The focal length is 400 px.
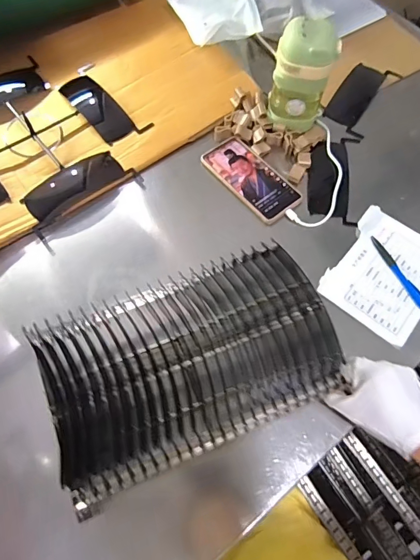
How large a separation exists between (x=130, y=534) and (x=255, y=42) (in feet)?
2.737

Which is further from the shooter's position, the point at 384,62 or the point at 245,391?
the point at 384,62

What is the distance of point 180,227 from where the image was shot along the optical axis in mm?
596

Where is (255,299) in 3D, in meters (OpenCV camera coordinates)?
(0.061, 0.026, 0.524)

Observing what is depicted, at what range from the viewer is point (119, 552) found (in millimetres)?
412

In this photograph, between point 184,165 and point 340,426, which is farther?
point 184,165

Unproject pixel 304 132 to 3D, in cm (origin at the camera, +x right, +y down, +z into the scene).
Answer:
(15.6, -24.3, 65.1)

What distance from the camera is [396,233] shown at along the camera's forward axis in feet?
1.919

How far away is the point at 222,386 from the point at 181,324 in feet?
0.316

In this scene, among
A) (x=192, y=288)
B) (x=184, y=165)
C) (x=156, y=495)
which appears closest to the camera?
(x=156, y=495)

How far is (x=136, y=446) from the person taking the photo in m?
0.450

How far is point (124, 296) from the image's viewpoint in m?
0.535

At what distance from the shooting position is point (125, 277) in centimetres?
55.3

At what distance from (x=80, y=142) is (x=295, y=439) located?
0.540 meters

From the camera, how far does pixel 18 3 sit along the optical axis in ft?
2.189

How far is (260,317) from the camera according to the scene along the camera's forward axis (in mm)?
518

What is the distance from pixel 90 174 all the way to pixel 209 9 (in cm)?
36.8

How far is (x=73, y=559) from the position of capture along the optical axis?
1.337 feet

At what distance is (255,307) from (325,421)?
6.32 inches

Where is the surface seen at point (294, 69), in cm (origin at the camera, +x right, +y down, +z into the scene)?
(11.9, -29.9, 56.2)

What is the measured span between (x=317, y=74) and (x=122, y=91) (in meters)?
0.320

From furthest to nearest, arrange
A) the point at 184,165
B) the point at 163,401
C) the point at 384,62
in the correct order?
the point at 384,62 > the point at 184,165 > the point at 163,401

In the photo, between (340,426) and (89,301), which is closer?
(340,426)
